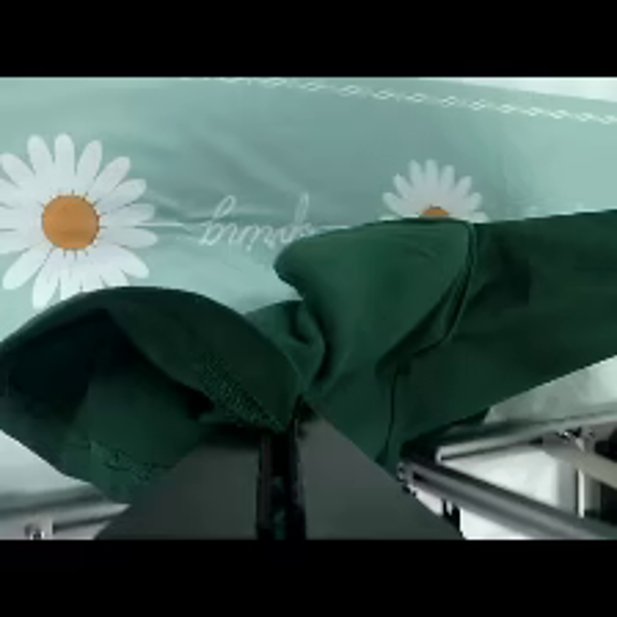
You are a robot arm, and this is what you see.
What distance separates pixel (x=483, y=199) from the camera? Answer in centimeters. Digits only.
62.4
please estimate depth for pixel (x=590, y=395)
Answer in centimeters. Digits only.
68.9
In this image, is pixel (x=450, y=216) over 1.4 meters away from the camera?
no
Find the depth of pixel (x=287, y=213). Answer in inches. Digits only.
20.9
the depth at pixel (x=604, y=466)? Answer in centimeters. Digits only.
63.8
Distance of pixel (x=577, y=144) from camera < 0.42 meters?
no
